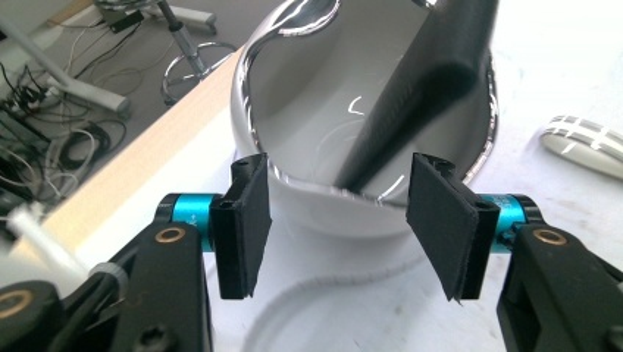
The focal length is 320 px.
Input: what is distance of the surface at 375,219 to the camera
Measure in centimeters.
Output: 14 cm
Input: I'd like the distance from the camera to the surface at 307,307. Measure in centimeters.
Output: 19 cm
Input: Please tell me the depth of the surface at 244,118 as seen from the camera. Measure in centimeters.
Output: 14 cm
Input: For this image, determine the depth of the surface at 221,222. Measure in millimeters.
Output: 77 mm
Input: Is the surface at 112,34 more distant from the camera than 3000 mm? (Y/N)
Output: N
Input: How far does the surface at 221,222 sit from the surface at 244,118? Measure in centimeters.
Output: 7 cm
